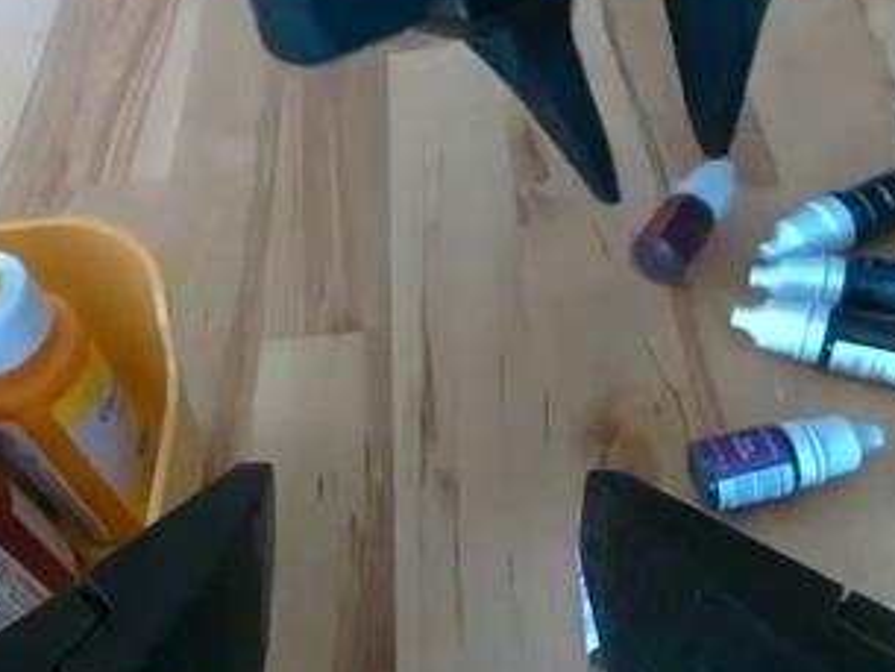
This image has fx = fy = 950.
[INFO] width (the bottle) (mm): 18
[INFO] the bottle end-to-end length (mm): 51
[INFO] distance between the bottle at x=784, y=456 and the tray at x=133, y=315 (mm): 173
